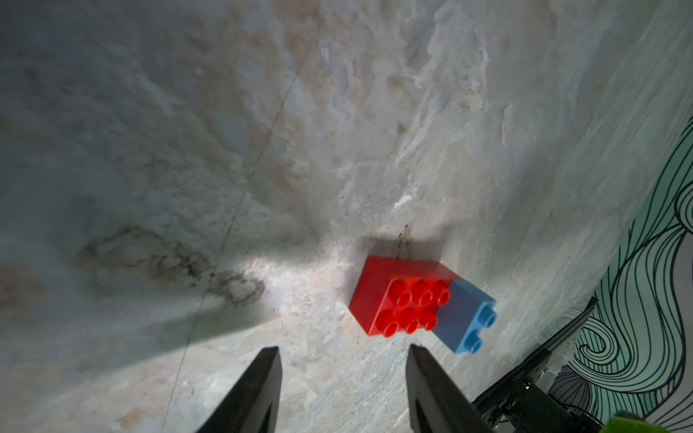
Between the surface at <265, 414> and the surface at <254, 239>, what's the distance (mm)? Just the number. 55
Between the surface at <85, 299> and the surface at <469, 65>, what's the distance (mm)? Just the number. 167
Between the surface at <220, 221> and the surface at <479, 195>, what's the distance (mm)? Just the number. 148
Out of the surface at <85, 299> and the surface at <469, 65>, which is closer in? surface at <85, 299>
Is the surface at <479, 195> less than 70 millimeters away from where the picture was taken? nope
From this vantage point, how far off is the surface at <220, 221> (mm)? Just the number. 84
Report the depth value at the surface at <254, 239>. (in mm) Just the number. 92
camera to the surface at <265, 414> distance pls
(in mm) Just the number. 81
